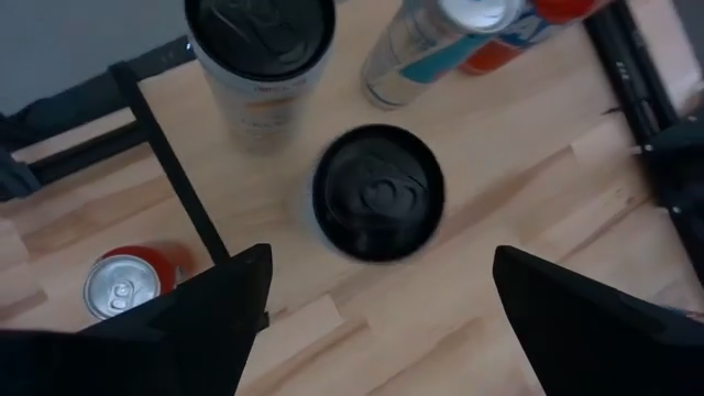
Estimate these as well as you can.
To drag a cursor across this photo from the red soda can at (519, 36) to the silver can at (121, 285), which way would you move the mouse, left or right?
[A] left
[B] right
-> [A] left
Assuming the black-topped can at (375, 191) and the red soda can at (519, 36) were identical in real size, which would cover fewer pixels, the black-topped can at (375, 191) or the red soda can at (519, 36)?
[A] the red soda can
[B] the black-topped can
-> [A] the red soda can
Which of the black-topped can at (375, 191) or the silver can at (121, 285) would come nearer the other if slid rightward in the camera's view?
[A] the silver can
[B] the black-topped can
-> [A] the silver can
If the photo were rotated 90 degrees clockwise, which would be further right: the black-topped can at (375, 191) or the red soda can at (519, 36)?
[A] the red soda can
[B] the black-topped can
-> [A] the red soda can
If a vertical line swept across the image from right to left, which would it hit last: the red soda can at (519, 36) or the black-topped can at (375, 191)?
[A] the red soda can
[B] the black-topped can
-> [B] the black-topped can
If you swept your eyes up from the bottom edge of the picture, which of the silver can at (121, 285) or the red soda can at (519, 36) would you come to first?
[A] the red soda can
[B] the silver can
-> [B] the silver can
